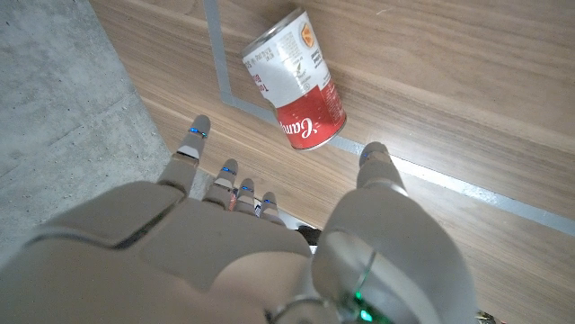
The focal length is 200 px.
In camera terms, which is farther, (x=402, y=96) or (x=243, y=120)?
(x=243, y=120)

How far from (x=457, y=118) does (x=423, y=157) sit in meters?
0.051

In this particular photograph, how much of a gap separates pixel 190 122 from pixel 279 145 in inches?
7.83

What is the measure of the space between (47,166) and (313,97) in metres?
0.437

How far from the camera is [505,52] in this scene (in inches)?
5.70

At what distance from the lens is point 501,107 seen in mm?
167

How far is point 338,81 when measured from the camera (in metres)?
0.211

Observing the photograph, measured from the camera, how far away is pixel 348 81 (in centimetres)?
20.7

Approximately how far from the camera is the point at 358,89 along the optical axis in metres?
0.208

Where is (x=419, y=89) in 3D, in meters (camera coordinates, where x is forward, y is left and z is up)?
(0.184, -0.125, 0.066)

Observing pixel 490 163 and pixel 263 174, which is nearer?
pixel 490 163

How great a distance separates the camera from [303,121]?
184mm

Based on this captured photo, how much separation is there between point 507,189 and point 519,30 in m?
0.151

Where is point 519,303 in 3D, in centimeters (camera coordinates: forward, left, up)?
(32.4, -38.3, -20.5)

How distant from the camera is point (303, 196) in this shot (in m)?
0.392

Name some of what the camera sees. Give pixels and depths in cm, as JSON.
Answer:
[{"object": "soup can", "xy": [296, 79], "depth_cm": 16.5}]

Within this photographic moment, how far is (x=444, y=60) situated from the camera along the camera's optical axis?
16.3 cm

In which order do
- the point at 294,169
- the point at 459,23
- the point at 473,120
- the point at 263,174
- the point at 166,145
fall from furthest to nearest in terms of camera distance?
the point at 166,145, the point at 263,174, the point at 294,169, the point at 473,120, the point at 459,23
